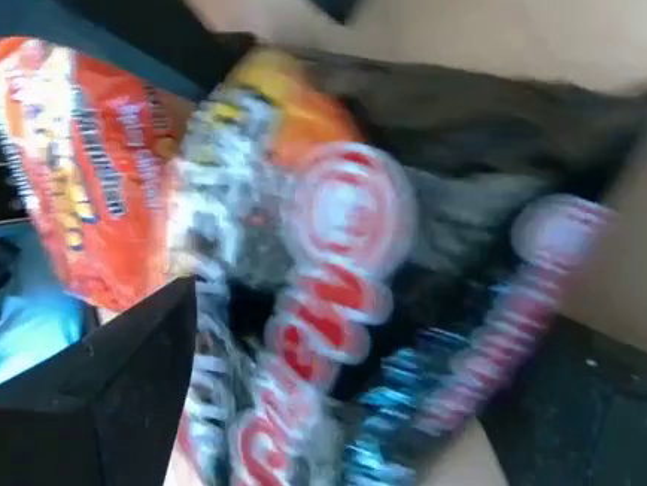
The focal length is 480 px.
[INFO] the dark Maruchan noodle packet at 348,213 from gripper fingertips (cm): 4
